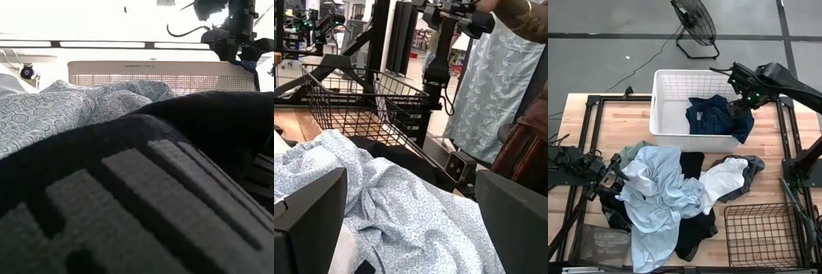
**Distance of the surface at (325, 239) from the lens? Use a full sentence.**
From the viewpoint of this photo, the surface at (325, 239) is 7.7 cm away.

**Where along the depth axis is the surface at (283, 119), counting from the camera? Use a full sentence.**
The surface at (283, 119) appears at a camera distance of 68.2 cm.

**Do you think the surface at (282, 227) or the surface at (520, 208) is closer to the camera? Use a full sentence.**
In this photo, of the surface at (282, 227) and the surface at (520, 208), the one closer to the camera is the surface at (282, 227).

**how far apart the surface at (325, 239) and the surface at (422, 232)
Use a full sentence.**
Taking depth into account, the surface at (325, 239) and the surface at (422, 232) are 21.2 cm apart.

